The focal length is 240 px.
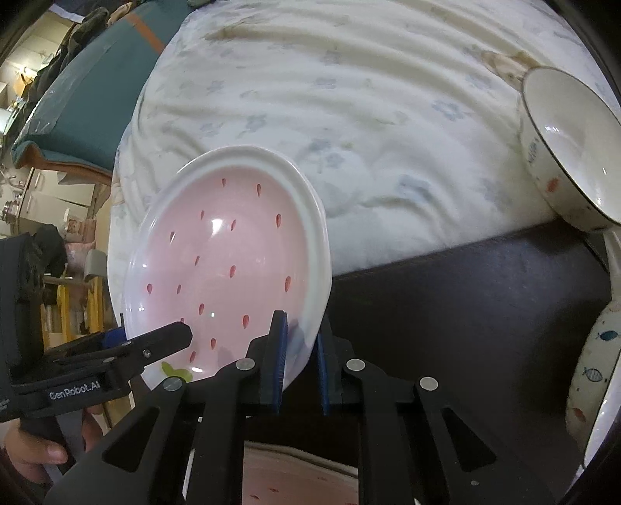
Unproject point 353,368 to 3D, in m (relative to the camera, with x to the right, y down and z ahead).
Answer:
(0.018, 0.038, 0.075)

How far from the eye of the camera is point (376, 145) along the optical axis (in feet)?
0.466

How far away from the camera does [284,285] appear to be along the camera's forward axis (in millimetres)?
143

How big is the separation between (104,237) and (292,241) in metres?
1.955

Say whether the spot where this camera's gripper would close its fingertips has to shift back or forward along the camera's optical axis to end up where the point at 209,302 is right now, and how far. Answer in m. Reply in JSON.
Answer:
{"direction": "forward", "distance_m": 0.040}

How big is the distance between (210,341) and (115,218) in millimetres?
252

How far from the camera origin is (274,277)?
5.85 inches

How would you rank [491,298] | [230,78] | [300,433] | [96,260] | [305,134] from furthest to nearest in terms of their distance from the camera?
1. [96,260]
2. [230,78]
3. [305,134]
4. [300,433]
5. [491,298]

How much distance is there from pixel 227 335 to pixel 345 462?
12.1cm

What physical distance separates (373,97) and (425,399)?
0.190 meters

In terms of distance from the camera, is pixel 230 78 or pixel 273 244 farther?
pixel 230 78

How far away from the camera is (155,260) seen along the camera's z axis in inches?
7.47

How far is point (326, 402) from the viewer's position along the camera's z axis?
0.064 meters

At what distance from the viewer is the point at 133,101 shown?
0.318 metres

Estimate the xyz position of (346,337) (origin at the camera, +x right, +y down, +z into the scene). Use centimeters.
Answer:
(2.6, 4.6, 13.3)

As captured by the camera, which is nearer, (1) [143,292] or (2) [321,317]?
(2) [321,317]

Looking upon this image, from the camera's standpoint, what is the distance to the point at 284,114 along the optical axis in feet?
0.579

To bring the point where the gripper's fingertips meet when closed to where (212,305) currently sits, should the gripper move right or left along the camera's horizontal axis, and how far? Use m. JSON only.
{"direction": "left", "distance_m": 0.067}

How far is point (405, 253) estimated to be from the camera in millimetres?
127

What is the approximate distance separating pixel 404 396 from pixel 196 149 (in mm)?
260

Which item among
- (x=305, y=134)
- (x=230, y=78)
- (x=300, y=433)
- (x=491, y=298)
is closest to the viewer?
(x=491, y=298)

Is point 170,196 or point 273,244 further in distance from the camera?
point 170,196

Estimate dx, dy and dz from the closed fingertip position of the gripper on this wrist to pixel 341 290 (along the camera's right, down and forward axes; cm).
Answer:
(2.3, -1.8, 0.9)

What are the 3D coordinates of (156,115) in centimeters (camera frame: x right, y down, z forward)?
(-21.0, -20.8, 25.6)

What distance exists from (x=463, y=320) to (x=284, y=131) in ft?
0.602

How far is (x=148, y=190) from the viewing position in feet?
0.767

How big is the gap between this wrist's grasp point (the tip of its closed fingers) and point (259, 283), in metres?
0.042
